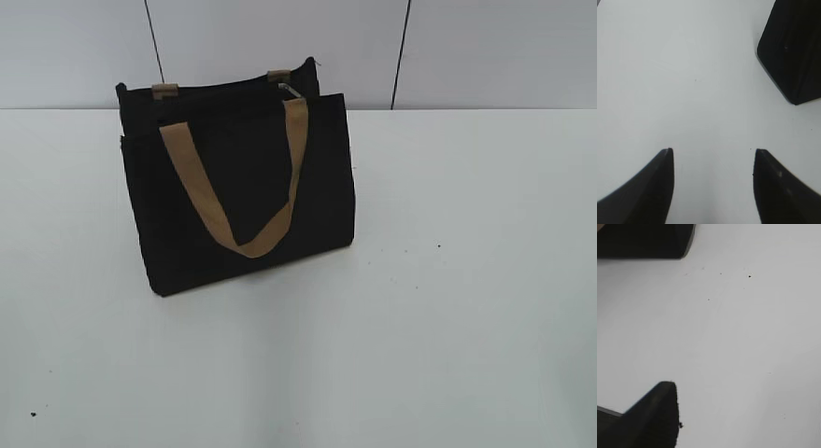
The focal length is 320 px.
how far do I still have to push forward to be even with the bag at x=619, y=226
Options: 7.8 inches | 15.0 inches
15.0 inches
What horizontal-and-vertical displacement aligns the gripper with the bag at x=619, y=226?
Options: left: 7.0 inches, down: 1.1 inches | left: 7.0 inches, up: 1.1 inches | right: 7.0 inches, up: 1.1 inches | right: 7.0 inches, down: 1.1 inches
left: 7.0 inches, up: 1.1 inches
